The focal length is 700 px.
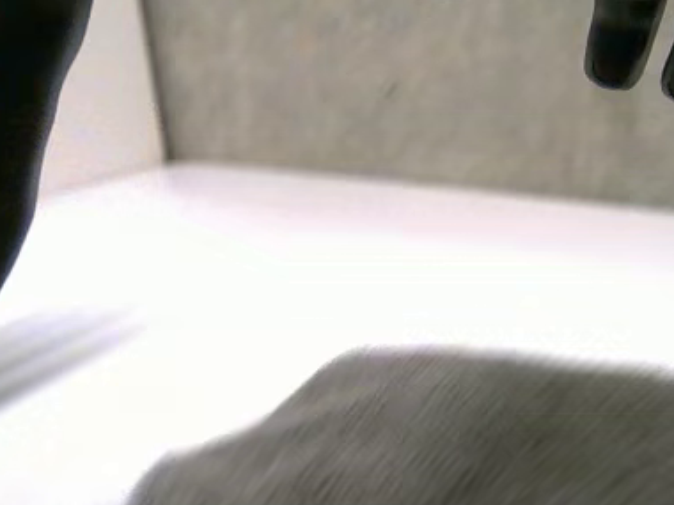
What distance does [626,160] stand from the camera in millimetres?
638

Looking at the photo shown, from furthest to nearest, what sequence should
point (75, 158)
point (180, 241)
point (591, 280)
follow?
point (75, 158) → point (180, 241) → point (591, 280)

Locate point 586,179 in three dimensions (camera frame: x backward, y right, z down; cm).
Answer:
(-66.6, 24.2, -7.1)

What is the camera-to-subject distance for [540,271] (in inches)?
20.45

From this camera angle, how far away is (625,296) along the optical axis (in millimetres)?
469

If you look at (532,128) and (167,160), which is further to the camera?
(167,160)

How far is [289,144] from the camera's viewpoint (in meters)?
0.87

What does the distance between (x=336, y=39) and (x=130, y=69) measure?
295 mm

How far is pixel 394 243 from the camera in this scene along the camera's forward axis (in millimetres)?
609

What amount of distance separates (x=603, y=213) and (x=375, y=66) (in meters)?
0.29

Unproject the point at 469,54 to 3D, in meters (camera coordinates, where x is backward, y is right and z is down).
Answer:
(-0.699, 0.132, -0.197)

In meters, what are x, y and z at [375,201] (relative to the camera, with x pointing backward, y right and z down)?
(-0.732, 0.041, -0.053)

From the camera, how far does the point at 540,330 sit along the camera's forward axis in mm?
439

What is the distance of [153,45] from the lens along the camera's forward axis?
95.2cm

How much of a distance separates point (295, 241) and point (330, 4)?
29.9 centimetres

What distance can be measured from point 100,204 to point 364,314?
1.417 feet

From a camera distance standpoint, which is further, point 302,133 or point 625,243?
point 302,133

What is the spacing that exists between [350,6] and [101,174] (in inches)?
14.78

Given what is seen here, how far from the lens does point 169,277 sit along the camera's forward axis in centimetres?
57.1

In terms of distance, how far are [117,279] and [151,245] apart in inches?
3.02

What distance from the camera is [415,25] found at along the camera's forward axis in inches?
28.50

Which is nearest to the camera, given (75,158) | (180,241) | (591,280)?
(591,280)

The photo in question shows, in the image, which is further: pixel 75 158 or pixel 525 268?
pixel 75 158
